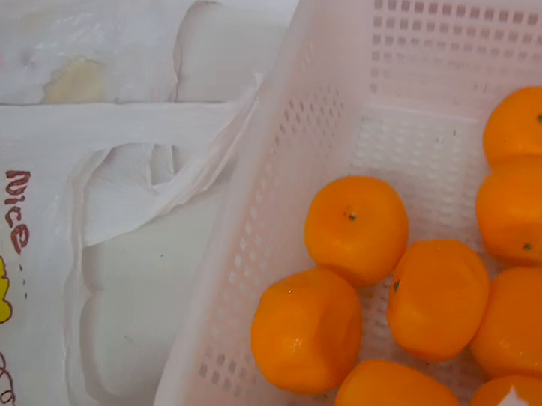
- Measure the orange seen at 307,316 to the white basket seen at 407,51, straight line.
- 234 mm
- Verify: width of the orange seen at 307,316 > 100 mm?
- No
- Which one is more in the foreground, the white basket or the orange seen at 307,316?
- The orange
